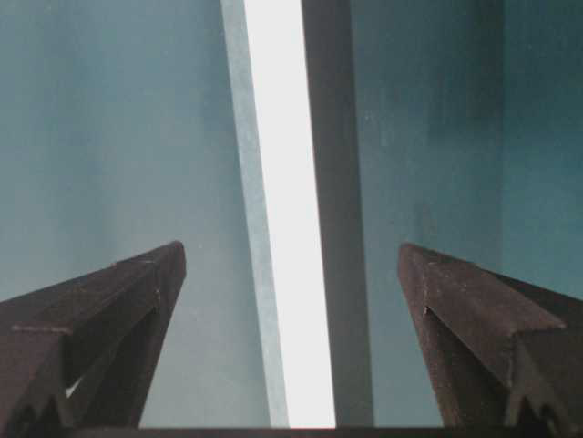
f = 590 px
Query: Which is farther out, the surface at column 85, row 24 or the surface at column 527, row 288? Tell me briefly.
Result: I think the surface at column 85, row 24.
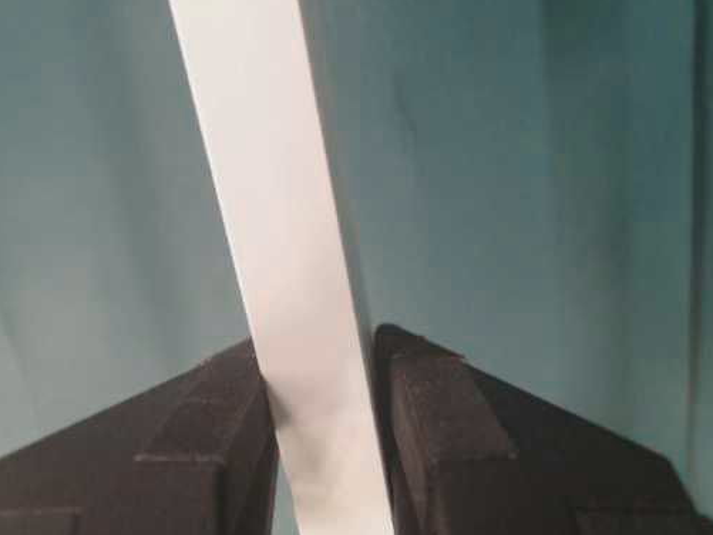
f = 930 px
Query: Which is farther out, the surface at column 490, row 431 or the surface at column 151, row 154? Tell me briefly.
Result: I think the surface at column 151, row 154.
